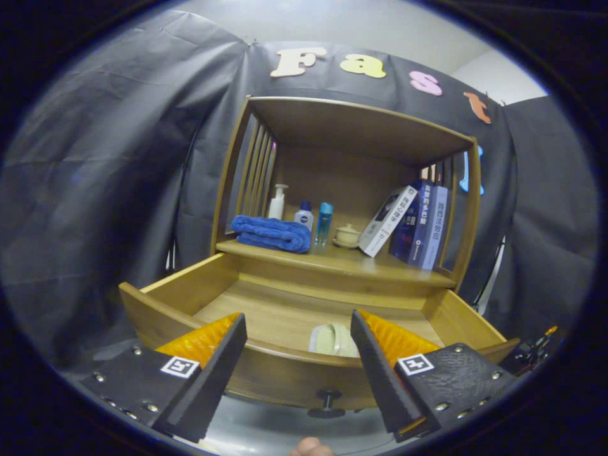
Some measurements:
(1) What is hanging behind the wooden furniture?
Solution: Dark, wrinkled sheeting hangs behind it like a backdrop.
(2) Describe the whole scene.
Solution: A wooden shelf unit with an open drawer stands in front of dark sheeting decorated with colourful letters. The shelf holds a folded blue towel, some bottles, a small lidded pot and several books, and a pale object lies in the drawer. Two dark gripper fingers with orange parts reach in from the bottom of the view.
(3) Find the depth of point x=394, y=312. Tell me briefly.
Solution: The camera depth at point x=394, y=312 is 43.5 cm.
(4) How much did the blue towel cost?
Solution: The photo can't show what the towel cost, so I can't tell.
